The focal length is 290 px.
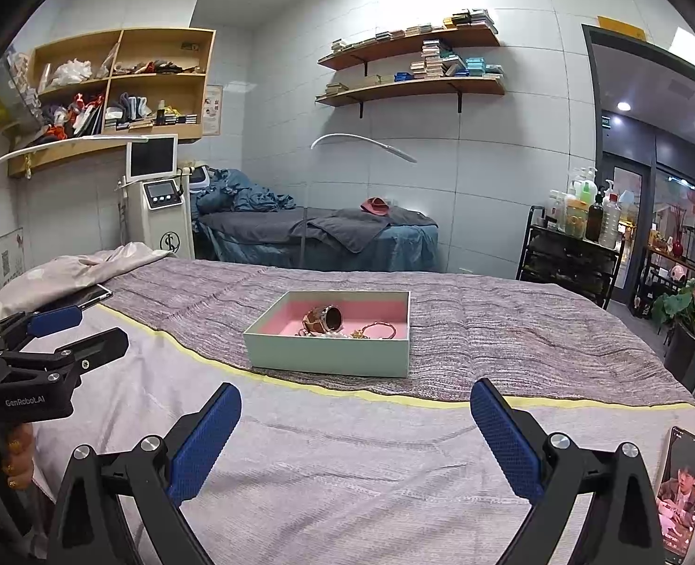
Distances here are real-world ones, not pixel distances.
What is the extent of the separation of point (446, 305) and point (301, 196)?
2001mm

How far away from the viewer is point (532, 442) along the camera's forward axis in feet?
0.199

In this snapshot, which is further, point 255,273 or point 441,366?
point 255,273

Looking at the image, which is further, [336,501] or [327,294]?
[327,294]

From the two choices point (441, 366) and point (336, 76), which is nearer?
point (441, 366)

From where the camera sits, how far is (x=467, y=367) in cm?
30.7

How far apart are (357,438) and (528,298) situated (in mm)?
434

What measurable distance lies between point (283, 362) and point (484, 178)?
4.553 feet

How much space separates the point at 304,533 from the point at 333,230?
1034 mm

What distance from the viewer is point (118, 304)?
1.614 feet

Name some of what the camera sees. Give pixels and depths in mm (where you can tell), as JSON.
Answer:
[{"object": "thin bangle", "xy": [380, 331]}, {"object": "lit screen", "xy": [683, 496]}, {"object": "rose-gold watch", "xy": [324, 318], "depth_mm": 408}]

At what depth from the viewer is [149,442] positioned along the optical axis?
0.191ft

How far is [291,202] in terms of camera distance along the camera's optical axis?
2.071 metres

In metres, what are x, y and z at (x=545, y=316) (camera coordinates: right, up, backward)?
(0.346, -0.054, -0.414)

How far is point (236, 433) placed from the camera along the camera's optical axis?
230 mm

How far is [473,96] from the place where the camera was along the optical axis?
3.875 ft

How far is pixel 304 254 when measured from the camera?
3.783 feet

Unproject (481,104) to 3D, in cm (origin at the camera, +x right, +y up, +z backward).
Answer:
(68.4, 94.4, -116.9)
